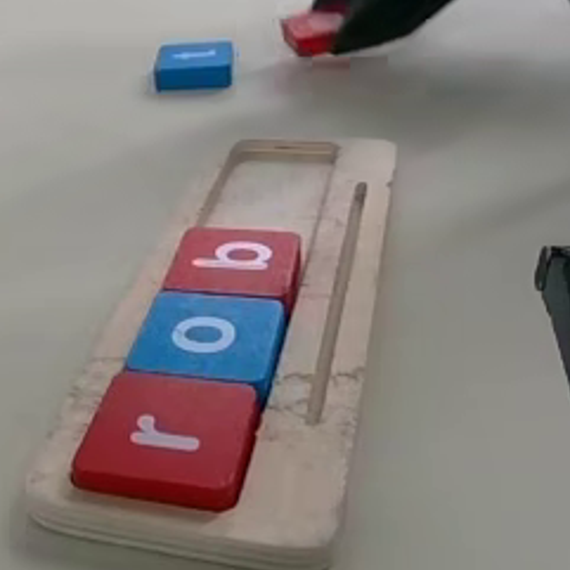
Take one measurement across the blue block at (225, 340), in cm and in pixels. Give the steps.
True size ≈ 3.1 cm
Edge pixels: (145, 320), (278, 354)
Size in pixels = sqrt((278 - 145)^2 + (354 - 320)^2) = 137 px
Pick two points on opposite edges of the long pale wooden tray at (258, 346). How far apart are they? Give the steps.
True size ≈ 5.7 cm
Edge pixels: (109, 324), (364, 362)
Size in pixels = sqrt((364 - 109)^2 + (362 - 324)^2) = 258 px
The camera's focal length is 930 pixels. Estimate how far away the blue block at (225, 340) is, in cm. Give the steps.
Depth = focal length * true size / size in pixels = 930 * 3.1 / 137 = 21.0 cm
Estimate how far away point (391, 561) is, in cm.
15.4
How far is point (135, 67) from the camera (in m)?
0.378
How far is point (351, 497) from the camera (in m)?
0.168
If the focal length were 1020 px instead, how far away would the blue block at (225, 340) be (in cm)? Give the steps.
Depth = focal length * true size / size in pixels = 1020 * 3.1 / 137 = 23.1 cm
